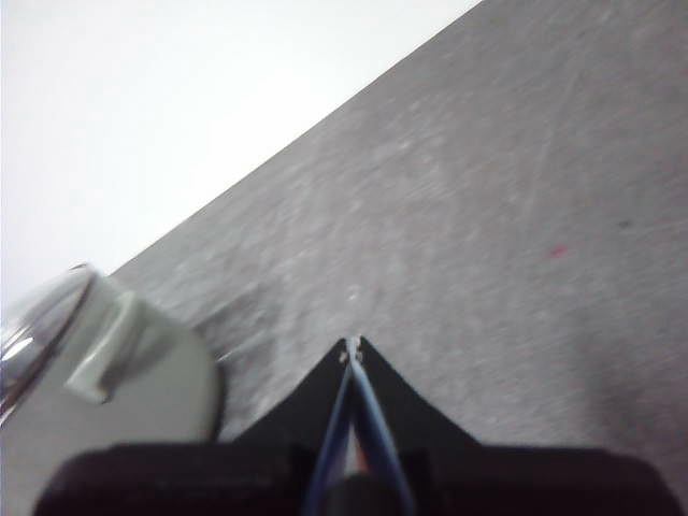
the lid located at 34,323 horizontal side vs hand ... Left.
viewer distance to the lid located at 34,323 ... 431 millimeters.
